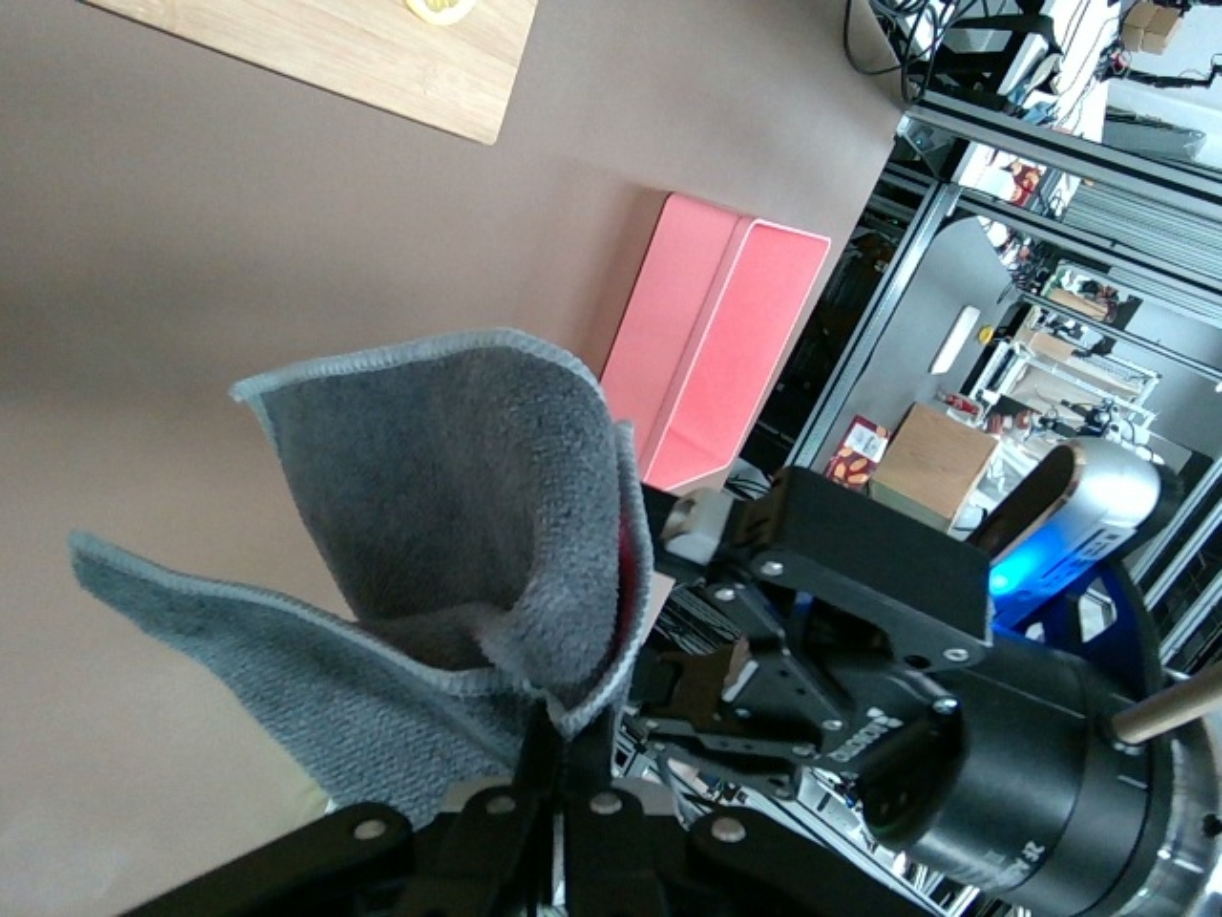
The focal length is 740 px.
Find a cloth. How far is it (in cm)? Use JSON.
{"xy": [461, 469], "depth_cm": 18.6}
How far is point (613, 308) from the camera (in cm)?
76.1
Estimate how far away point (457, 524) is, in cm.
19.1
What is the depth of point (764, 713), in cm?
25.5
